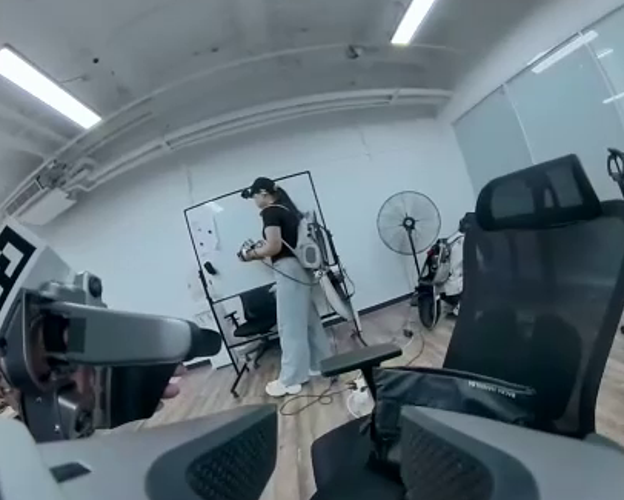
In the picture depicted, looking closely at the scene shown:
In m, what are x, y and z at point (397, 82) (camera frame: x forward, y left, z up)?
(3.072, -1.216, 2.593)

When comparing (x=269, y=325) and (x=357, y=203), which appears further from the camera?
(x=357, y=203)

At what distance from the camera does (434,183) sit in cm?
317.5

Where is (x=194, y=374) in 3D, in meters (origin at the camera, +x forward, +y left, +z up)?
(2.576, 1.561, -1.548)

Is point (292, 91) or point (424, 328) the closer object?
point (424, 328)

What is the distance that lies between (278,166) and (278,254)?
1.81 m

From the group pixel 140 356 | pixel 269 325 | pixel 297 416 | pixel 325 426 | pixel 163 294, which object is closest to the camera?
pixel 140 356

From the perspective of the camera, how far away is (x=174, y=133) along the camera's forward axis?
2487mm

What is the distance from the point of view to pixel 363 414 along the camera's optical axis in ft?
3.66

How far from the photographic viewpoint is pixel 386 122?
3.30 meters

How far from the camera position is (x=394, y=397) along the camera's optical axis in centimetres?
38.6

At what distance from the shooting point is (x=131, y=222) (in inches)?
116.91

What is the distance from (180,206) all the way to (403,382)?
133.93 inches

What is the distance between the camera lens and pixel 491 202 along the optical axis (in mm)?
587

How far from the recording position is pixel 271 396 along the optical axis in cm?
165.2

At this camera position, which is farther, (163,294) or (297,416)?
(163,294)

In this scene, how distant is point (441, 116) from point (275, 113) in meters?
2.60

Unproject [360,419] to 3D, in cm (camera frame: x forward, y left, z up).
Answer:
(53.3, -13.0, -47.3)

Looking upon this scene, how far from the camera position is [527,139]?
75.19 inches

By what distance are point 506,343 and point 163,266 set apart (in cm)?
353.6

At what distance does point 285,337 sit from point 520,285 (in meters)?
1.59

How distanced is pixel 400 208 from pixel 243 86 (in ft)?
8.67

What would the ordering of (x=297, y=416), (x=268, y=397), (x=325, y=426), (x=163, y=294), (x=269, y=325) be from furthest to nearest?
(x=163, y=294), (x=269, y=325), (x=268, y=397), (x=297, y=416), (x=325, y=426)
